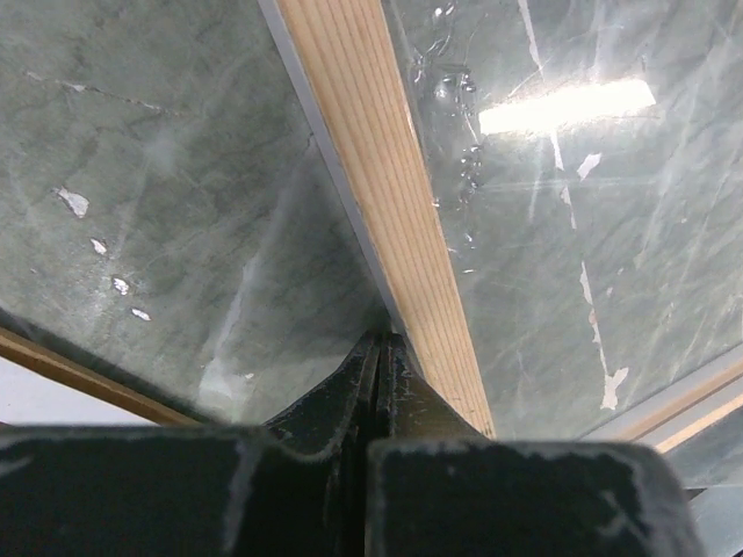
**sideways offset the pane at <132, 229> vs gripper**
left 0.050 m

